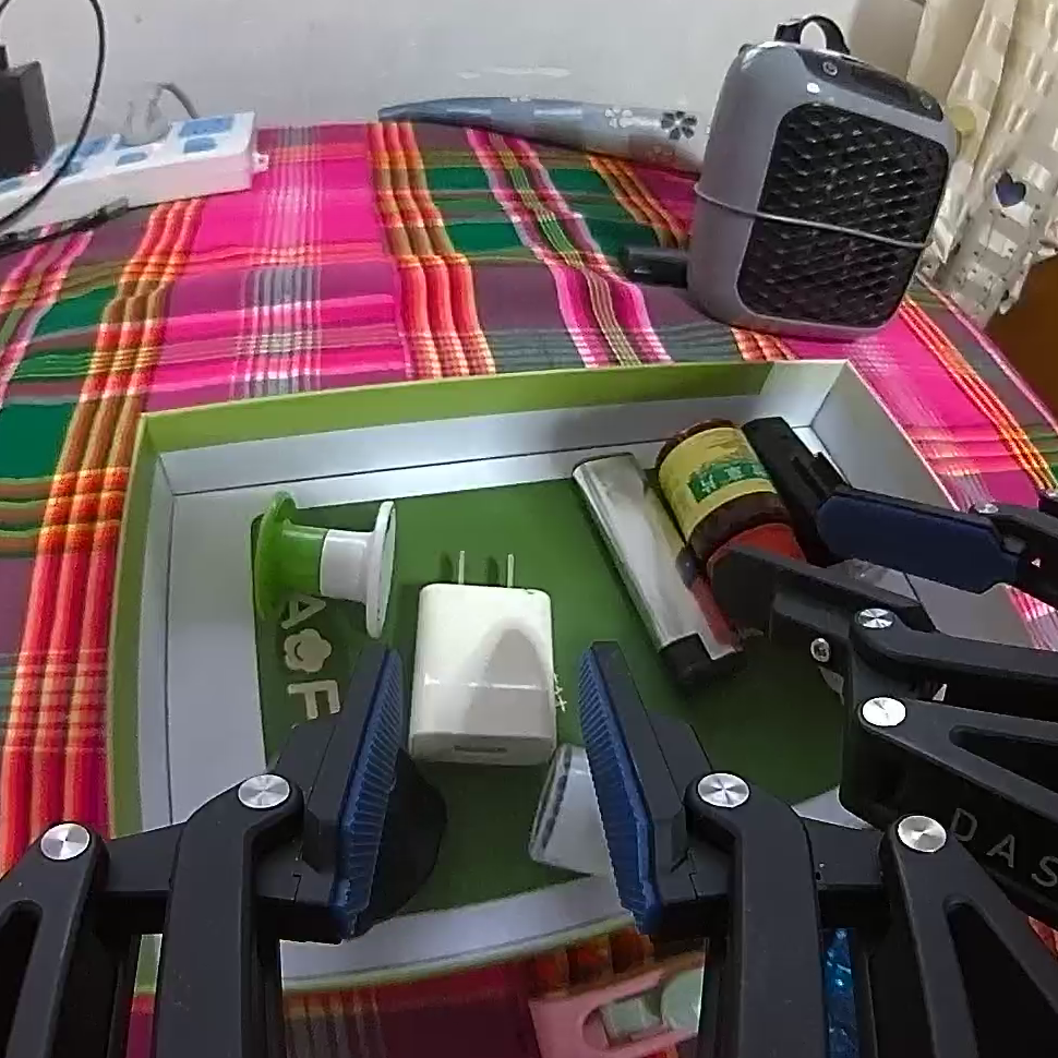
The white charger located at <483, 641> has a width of 31 mm.
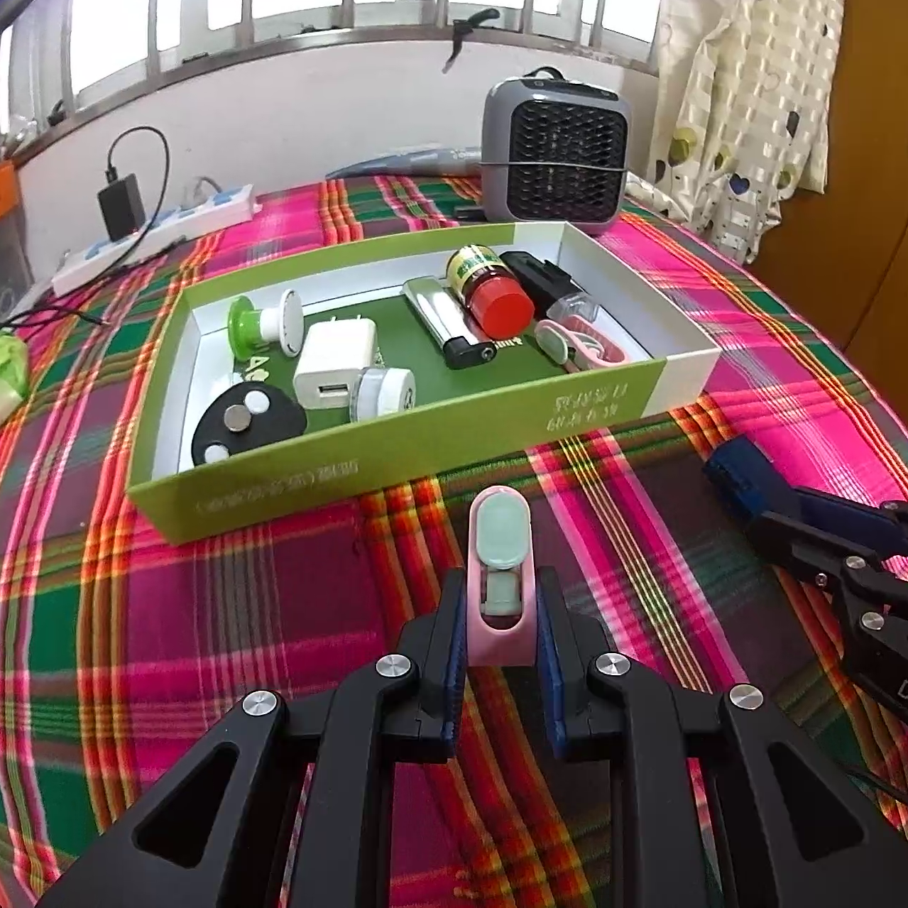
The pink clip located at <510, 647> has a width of 17 mm.
